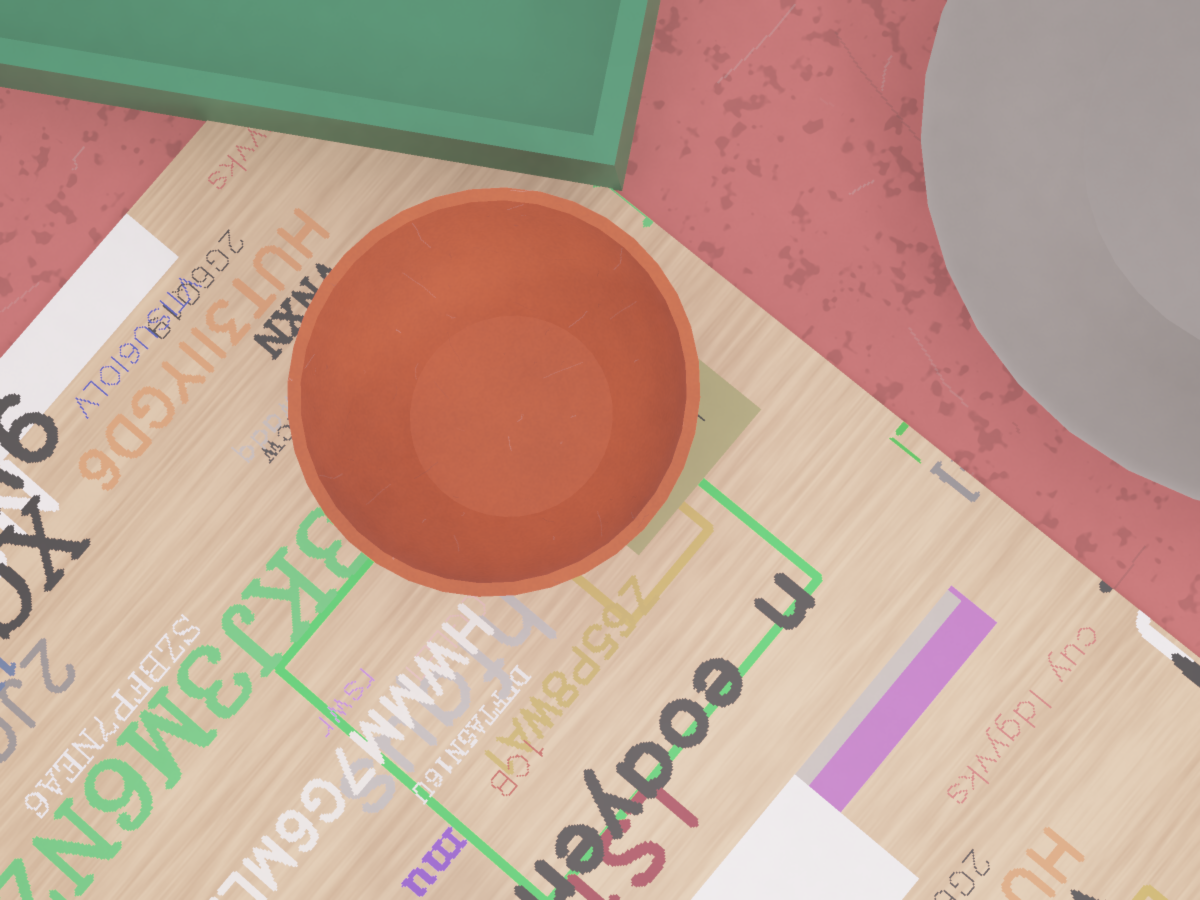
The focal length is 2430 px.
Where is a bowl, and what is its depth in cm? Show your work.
Pixel: (493, 392)
Edges: (288, 392), (699, 392)
Apparent size = 699 - 288 = 411 px
Real size ≈ 9.2 cm
Depth = focal length · real size / apparent size = 2430 · 9.2 / 411 = 54.4 cm
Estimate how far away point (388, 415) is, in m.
0.572
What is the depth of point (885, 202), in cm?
57.9
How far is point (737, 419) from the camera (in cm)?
57.3
